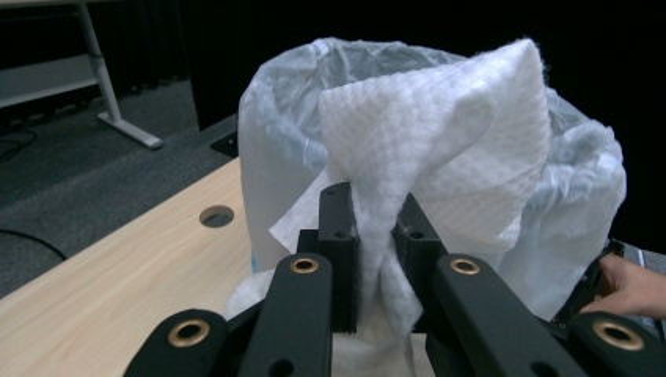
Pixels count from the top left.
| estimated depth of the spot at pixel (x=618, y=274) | 334 millimetres |
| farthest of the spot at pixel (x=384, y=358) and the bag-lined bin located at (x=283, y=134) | the bag-lined bin located at (x=283, y=134) |
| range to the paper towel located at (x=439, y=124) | 81 millimetres |
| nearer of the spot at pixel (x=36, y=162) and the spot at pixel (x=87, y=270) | the spot at pixel (x=87, y=270) |
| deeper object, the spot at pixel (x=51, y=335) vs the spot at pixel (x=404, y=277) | the spot at pixel (x=51, y=335) |
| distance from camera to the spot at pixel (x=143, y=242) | 448 millimetres |
